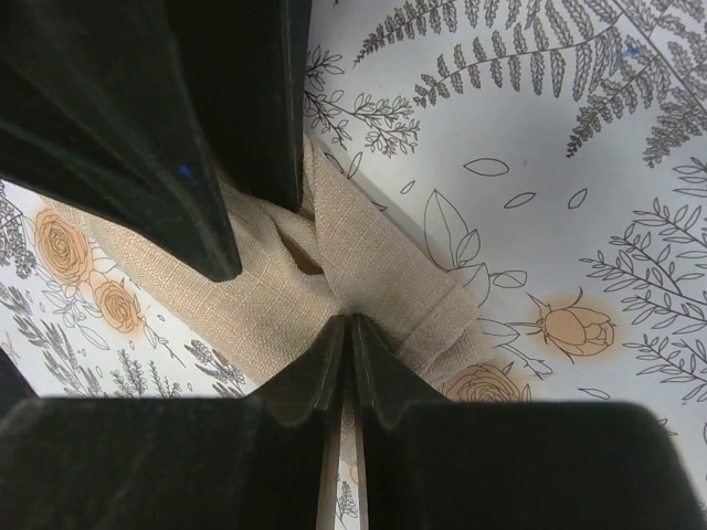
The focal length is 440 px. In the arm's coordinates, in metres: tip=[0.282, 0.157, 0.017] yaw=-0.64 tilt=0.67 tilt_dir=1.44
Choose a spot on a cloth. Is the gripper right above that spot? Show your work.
Cloth: pixel (333, 258)
Going straight down, the gripper lands at: (349, 325)
Gap right in the image ≈ -0.002 m
Gap up in the image ≈ 0.026 m
Image right, in the arm's axes = (cos(yaw), sin(yaw)) = (cos(-0.64), sin(-0.64)) = (0.802, -0.597)
Image up, in the arm's axes = (-sin(yaw), cos(yaw)) = (0.597, 0.802)
Move = gap right · image right + gap up · image up = -0.002 · (0.802, -0.597) + 0.026 · (0.597, 0.802) = (0.014, 0.022) m
Target = tip + move = (0.282, 0.157) + (0.014, 0.022) = (0.296, 0.179) m
Distance to move = √(0.014² + 0.022²) = 0.026 m
Lined up (within 0.02 m)? 0.026 ≥ 0.02, so no
